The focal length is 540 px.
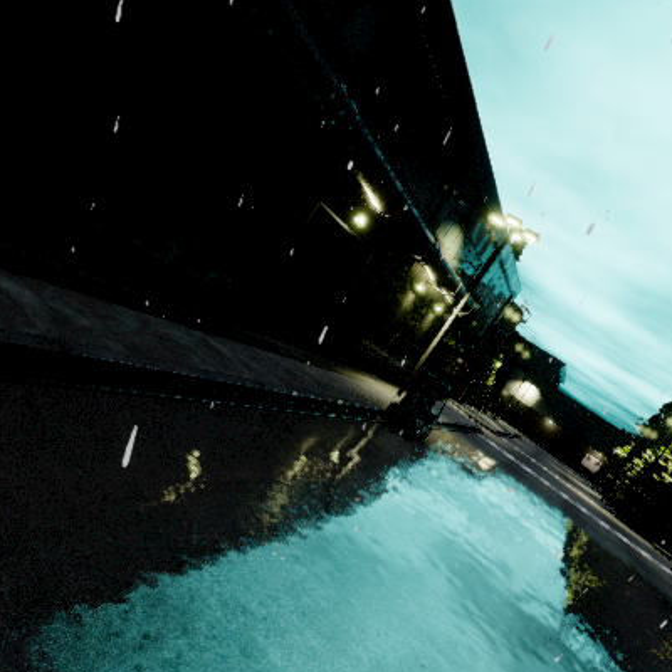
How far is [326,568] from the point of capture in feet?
21.0

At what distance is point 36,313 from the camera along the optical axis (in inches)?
284

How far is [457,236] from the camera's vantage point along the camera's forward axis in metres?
26.5

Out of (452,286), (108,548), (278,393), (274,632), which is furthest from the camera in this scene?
(452,286)

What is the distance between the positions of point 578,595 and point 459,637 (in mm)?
7849

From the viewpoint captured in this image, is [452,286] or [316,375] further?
[452,286]

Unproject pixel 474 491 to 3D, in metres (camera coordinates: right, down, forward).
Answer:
(4.40, 4.93, 17.12)

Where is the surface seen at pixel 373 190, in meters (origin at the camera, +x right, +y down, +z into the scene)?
(1.08, -4.16, 15.36)

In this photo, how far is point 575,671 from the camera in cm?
839

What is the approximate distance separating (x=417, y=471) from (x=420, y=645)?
335 inches

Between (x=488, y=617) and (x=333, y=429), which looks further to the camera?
(x=333, y=429)

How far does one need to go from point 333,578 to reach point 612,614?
10.8m

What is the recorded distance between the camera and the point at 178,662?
12.5 feet

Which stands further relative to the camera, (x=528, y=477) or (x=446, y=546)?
(x=528, y=477)

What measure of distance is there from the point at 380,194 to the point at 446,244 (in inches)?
441

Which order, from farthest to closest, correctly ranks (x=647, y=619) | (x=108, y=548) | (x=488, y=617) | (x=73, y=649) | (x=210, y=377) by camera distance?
(x=647, y=619) > (x=210, y=377) > (x=488, y=617) > (x=108, y=548) > (x=73, y=649)

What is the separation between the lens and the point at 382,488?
11.0 m

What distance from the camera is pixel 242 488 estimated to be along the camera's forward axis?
697 centimetres

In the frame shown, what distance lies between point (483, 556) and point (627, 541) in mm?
29724

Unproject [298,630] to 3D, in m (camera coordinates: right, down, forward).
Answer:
(-0.35, 2.72, 4.98)

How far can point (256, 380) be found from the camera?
11277 mm

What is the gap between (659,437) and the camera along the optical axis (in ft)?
235

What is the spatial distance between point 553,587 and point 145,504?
34.7 feet
